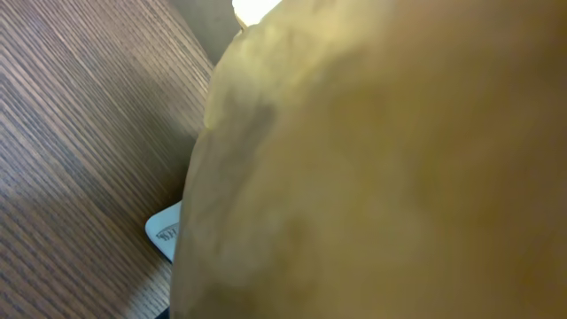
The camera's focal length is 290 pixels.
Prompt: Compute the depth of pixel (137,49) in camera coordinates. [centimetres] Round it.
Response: About 22 cm from the camera.

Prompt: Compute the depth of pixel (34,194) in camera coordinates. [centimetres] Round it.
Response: About 15 cm from the camera.

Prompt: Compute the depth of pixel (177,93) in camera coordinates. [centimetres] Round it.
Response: About 24 cm from the camera.

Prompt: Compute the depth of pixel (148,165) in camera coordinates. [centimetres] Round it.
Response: About 20 cm from the camera.

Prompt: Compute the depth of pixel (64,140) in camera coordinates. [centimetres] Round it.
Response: About 17 cm from the camera.

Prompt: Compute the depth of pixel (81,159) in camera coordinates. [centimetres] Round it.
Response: About 17 cm from the camera.

